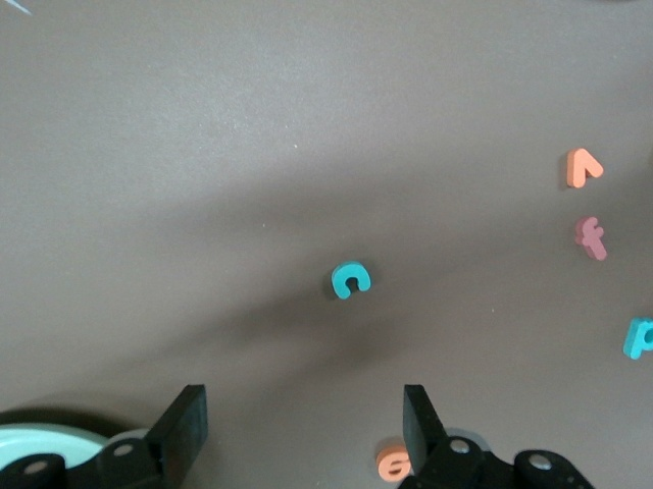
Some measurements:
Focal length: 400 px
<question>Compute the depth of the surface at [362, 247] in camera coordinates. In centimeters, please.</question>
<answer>~26.0 centimeters</answer>
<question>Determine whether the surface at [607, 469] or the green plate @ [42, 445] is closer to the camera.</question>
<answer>The green plate @ [42, 445]</answer>
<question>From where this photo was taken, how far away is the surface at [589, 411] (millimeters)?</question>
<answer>~316 millimeters</answer>
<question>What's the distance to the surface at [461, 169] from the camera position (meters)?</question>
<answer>~0.257 meters</answer>
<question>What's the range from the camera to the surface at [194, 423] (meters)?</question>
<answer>~0.142 meters</answer>
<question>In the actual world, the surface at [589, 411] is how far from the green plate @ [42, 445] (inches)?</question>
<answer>~15.7 inches</answer>
